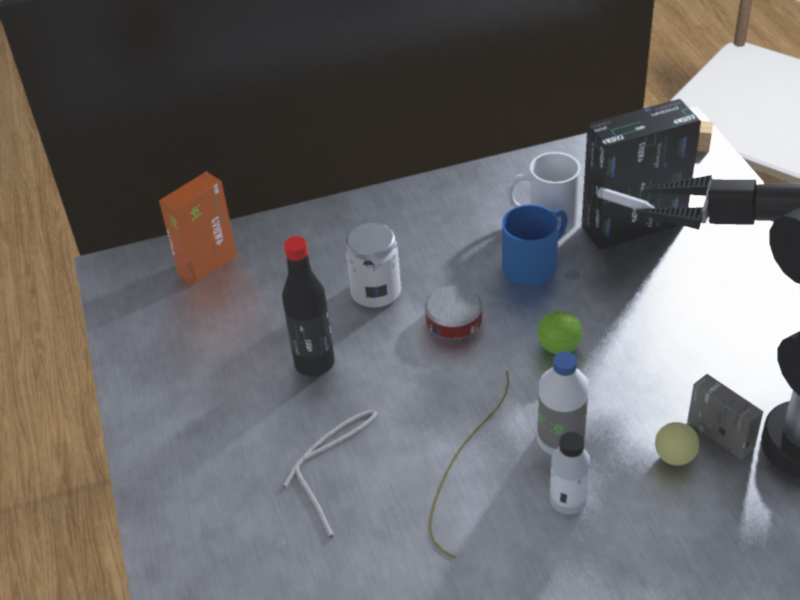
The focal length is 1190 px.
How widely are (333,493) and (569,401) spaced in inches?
13.13

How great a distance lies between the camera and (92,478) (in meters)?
2.67

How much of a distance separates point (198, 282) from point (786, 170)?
1376 mm

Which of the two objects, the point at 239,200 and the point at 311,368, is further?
the point at 239,200

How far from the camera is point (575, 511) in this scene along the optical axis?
1.52 metres

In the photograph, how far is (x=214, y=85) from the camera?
6.726 feet

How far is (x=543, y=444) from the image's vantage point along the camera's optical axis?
5.207ft

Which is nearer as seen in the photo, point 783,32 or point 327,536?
point 327,536

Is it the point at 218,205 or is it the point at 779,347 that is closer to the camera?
the point at 779,347

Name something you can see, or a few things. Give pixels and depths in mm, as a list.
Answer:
- marker [622, 199]: 1691 mm
- bottle [569, 474]: 1462 mm

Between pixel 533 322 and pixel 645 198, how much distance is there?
26.9 cm

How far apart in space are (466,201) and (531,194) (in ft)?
0.45

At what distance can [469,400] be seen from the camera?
1666 mm

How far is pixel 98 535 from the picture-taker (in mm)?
2554

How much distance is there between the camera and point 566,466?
4.787 feet

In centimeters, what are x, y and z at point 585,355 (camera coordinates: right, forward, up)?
(26.8, 171.3, -8.0)

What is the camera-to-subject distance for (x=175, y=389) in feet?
5.62

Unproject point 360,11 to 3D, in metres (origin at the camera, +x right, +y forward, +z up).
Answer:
(-0.068, 2.039, 0.496)
